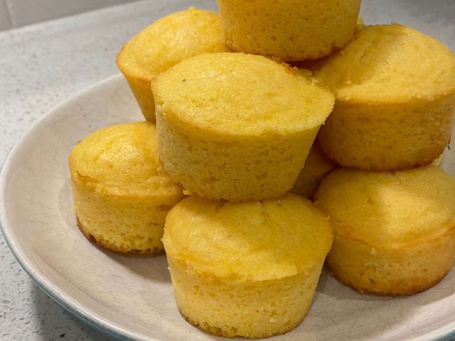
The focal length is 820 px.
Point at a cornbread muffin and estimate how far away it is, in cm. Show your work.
Pixel: (237, 124)
Opposite edges: (157, 125), (323, 121)
Span in pixels = √((323 − 157)² + (125 − 121)²) = 166 px
Actual span ≈ 6.5 cm
Distance from the camera = focal length × actual span ÷ span in pixels = 820 × 6.5 ÷ 166 = 32.1 cm
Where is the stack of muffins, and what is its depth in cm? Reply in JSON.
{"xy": [279, 144], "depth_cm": 31.9}
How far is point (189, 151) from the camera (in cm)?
32.7
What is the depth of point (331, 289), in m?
0.346
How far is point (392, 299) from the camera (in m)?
0.341
